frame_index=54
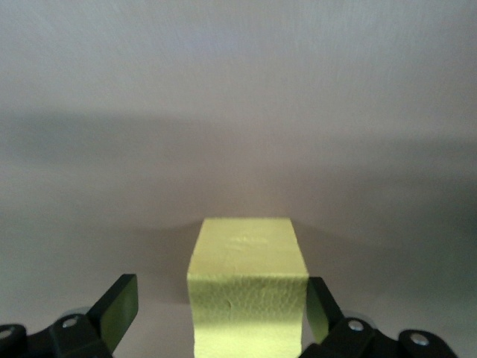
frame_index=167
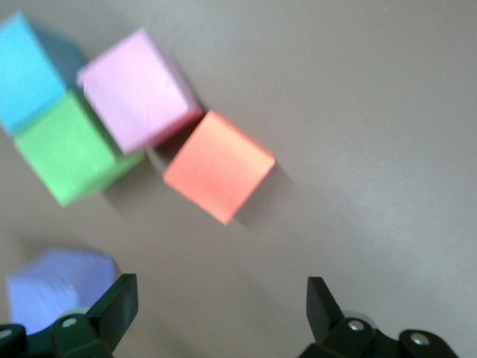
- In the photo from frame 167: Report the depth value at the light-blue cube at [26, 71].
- approximately 21 cm
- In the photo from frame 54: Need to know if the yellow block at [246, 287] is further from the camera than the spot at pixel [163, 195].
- no
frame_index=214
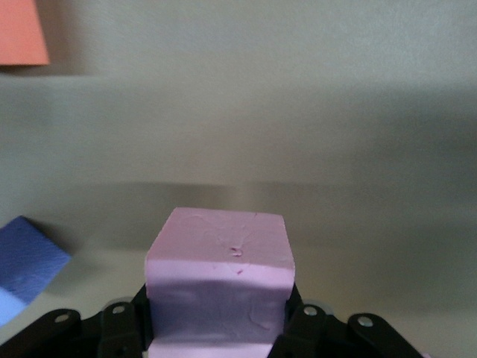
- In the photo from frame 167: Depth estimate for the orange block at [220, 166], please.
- approximately 21 cm
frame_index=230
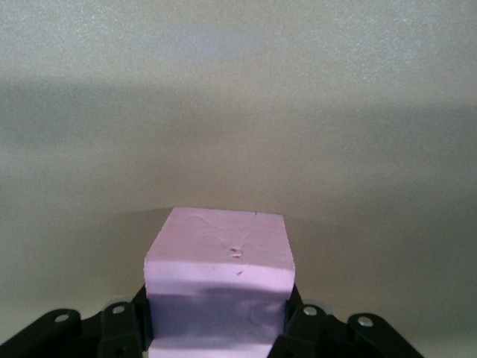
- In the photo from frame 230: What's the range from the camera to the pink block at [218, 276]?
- approximately 12 cm
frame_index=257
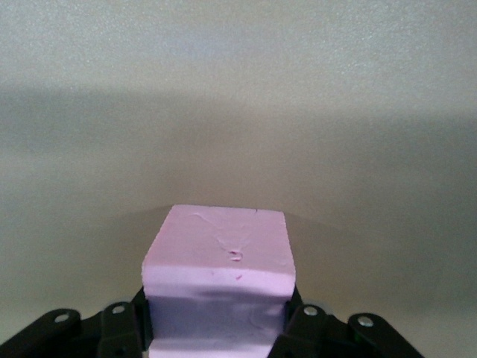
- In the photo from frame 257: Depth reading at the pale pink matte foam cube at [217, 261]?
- approximately 12 cm
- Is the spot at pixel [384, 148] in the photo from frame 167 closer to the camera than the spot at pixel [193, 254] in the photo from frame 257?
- no
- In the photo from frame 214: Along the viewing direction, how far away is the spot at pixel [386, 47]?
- approximately 21 cm
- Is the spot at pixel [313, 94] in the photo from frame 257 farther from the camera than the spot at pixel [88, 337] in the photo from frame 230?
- yes
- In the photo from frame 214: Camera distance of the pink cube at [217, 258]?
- approximately 12 cm
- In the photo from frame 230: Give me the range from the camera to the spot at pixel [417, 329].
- approximately 20 cm
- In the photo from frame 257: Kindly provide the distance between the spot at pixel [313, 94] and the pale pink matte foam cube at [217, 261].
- approximately 9 cm
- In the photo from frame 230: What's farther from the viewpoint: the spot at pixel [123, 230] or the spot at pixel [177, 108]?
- the spot at pixel [123, 230]
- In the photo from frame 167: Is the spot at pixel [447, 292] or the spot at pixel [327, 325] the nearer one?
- the spot at pixel [327, 325]
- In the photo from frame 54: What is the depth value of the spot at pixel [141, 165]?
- approximately 18 cm
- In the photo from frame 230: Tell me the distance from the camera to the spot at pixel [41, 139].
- approximately 16 cm
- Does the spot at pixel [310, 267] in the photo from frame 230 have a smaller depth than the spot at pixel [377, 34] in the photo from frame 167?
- yes
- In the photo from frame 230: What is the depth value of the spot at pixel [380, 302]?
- approximately 19 cm
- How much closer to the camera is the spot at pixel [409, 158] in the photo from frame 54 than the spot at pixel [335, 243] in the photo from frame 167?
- 11 cm
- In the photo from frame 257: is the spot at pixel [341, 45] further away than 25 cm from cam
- no
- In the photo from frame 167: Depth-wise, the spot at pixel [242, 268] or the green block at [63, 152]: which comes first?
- the green block at [63, 152]
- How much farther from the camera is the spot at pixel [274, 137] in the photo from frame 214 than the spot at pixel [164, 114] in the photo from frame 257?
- 8 cm
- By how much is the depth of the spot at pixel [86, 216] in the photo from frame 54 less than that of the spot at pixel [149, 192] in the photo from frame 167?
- 9 cm
